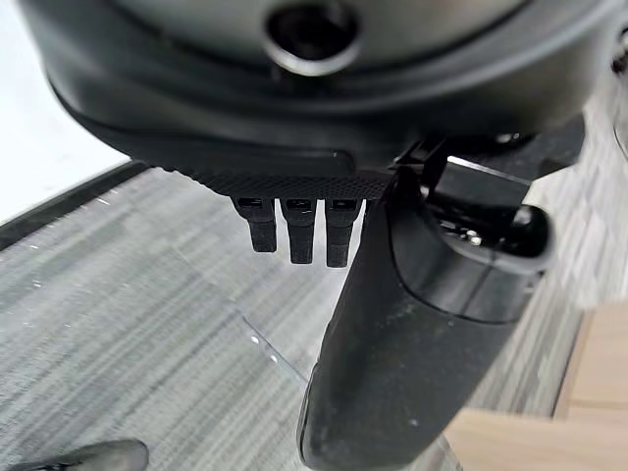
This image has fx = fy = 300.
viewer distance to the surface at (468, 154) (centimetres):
5
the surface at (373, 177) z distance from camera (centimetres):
8
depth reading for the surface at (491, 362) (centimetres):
7
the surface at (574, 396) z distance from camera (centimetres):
80
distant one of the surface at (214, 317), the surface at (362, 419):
surface at (214, 317)
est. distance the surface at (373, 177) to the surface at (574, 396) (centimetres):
107
